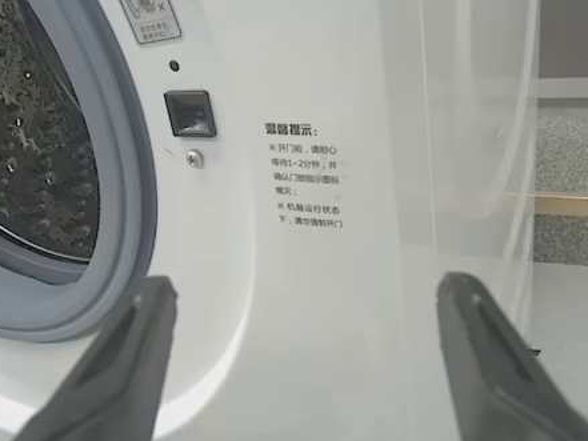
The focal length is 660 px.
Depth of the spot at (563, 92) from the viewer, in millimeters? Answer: Measured from the camera, the spot at (563, 92) is 1100 millimeters away.
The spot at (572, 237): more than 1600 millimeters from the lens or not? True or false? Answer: false
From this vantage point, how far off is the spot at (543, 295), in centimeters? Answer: The camera sees the spot at (543, 295) at a depth of 90.4 centimeters.
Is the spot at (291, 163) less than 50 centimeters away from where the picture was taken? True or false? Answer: true
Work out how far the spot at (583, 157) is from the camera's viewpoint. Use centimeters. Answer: Seen from the camera, the spot at (583, 157) lies at a depth of 97.3 centimeters.
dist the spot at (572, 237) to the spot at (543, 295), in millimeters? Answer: The segment joining the spot at (572, 237) and the spot at (543, 295) has a length of 99 millimeters.
